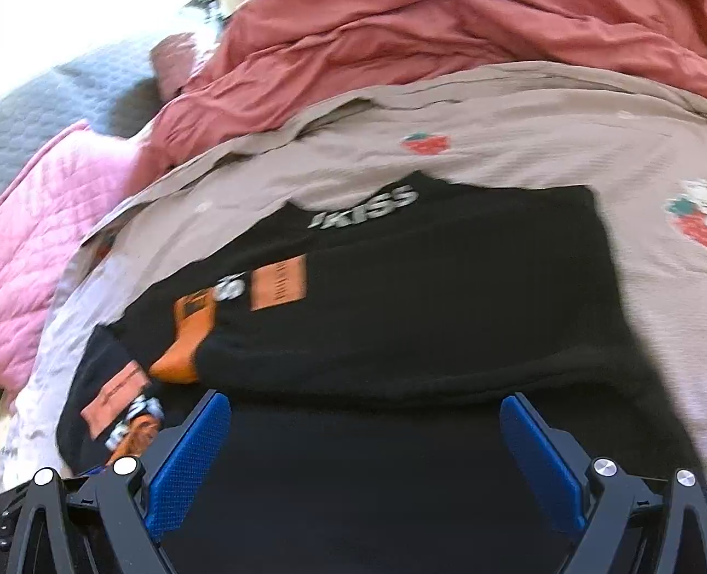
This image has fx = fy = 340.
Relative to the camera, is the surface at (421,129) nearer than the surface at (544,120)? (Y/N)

N

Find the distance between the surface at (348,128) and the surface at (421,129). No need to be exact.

11 centimetres

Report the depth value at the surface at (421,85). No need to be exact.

42 centimetres

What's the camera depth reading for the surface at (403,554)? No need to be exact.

11 centimetres

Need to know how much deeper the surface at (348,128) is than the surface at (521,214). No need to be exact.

21 centimetres

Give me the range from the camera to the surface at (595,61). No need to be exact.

30 centimetres

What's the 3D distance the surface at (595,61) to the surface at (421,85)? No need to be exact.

27 centimetres

